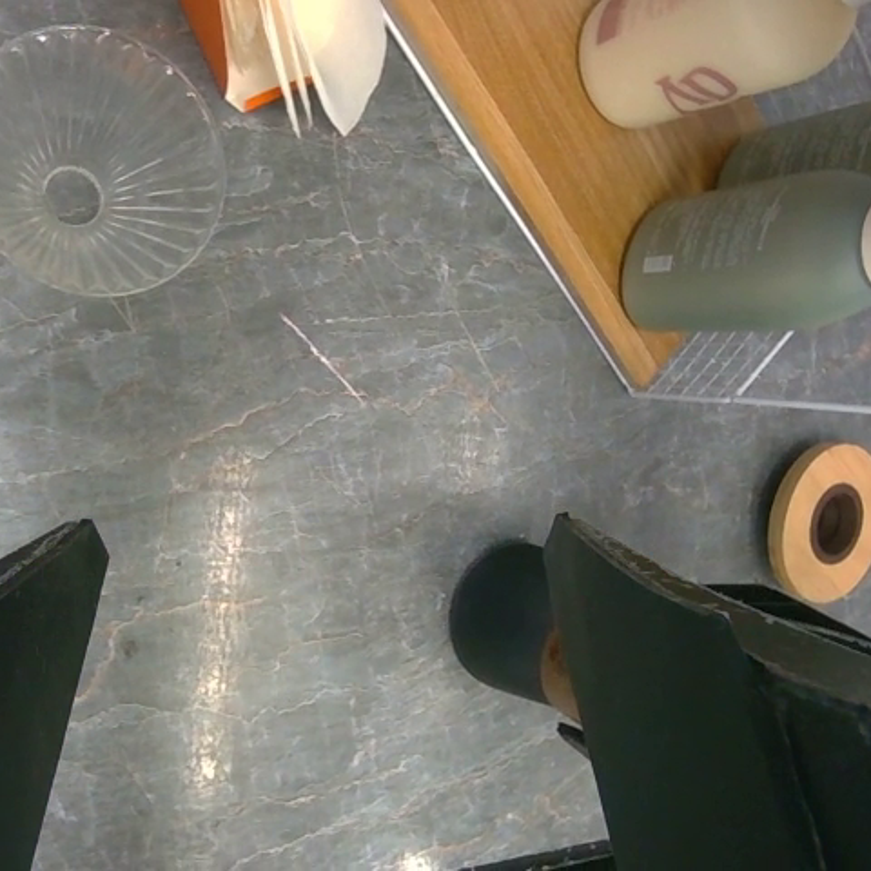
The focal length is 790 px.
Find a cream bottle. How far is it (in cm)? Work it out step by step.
Location: (674, 55)
Edges: (579, 64), (828, 64)
Apparent size = 828 - 579 = 249 px
Actual size ~ 12.3 cm
Depth = focal length * actual size / apparent size = 790 * 12.3 / 249 = 39.0 cm
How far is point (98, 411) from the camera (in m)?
0.371
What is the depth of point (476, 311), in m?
0.453
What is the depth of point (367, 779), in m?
0.460
